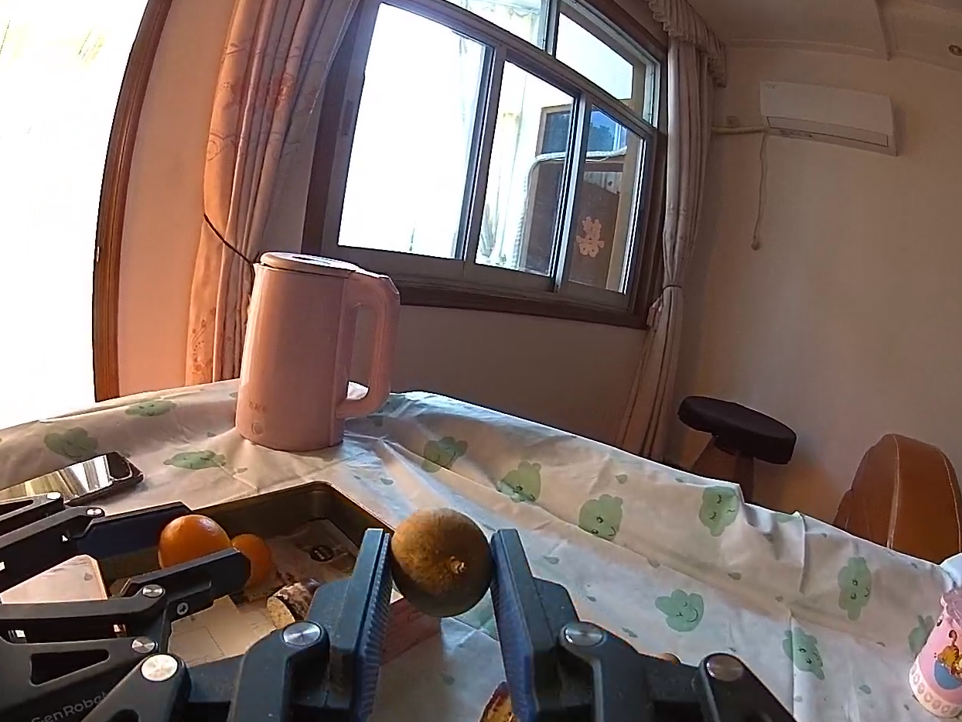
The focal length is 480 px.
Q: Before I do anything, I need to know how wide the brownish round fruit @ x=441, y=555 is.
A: about 2.3cm
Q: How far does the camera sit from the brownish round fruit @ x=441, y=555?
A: about 10.5cm
